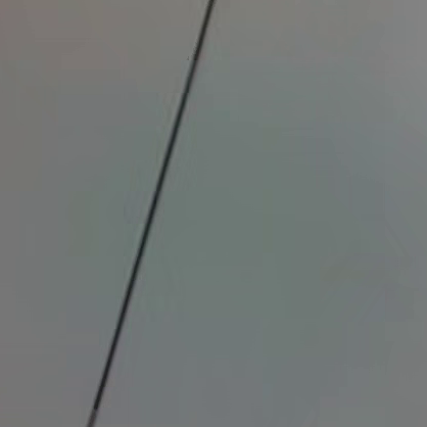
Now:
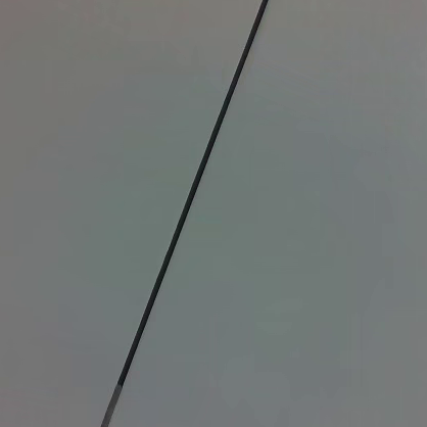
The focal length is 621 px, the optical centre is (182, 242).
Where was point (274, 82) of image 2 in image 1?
[220, 108]
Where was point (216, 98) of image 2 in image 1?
[166, 128]
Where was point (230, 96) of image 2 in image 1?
[180, 125]
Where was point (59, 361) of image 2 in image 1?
[35, 390]
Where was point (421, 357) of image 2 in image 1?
[379, 355]
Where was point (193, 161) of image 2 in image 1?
[150, 189]
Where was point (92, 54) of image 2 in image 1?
[46, 95]
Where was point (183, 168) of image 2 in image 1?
[140, 195]
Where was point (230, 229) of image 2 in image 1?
[189, 250]
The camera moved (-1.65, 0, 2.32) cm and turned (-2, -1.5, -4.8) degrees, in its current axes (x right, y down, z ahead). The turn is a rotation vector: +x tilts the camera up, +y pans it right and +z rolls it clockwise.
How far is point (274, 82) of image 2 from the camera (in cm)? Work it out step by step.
Same point in image 1: (220, 108)
Lens distortion: small
Without the rotation = (220, 108) rotated by (2, 1.5, 4.8) degrees = (249, 89)
Disparity in x = 249 - 274 = -25 px
Pixels from centre = 249 - 182 = 67 px
Depth = (focal length * move right - pixels from centre * move ahead) / disparity = (621 * (-1.65) - 67 * 2.32) / (-25) = (-1024.65 - 155.44) / (-25) = -1180.09 / (-25) = 47.2 cm
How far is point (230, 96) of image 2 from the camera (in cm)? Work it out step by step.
Same point in image 1: (180, 125)
Lens distortion: small
Without the rotation = (180, 125) rotated by (2, 1.5, 4.8) degrees = (207, 103)
Disparity in x = 207 - 230 = -23 px
Pixels from centre = 207 - 182 = 25 px
Depth = (focal length * move right - pixels from centre * move ahead) / disparity = (621 * (-1.65) - 25 * 2.32) / (-23) = (-1024.65 - 58) / (-23) = -1082.65 / (-23) = 47.1 cm
